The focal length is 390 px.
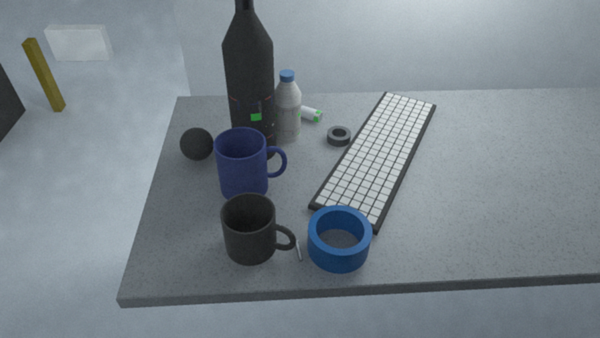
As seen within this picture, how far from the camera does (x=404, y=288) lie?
60.0 centimetres

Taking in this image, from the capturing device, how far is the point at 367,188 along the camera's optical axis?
0.720m

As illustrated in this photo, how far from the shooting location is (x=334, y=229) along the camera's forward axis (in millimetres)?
668

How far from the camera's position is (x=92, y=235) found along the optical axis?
64.95 inches

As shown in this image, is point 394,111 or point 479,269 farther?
point 394,111

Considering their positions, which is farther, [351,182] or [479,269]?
[351,182]

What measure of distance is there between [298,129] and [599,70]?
103.2cm

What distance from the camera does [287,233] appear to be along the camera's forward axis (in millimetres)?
579

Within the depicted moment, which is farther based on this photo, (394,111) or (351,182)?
(394,111)

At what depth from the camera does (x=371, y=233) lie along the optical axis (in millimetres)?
601

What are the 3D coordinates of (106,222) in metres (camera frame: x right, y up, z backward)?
(-0.842, -0.232, -1.702)

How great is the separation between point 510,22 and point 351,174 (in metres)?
0.727

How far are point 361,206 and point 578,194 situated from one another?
421mm

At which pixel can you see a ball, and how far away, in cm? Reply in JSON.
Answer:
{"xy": [196, 143], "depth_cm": 74.7}

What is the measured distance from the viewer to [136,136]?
2151 millimetres

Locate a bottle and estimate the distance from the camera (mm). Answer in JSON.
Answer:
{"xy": [250, 73], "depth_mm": 655}

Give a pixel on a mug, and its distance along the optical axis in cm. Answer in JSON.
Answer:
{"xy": [246, 168], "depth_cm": 65.2}

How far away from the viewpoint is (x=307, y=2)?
39.89 inches

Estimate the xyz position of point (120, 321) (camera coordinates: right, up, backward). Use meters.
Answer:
(-0.630, -0.536, -1.374)

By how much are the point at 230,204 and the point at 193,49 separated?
632mm
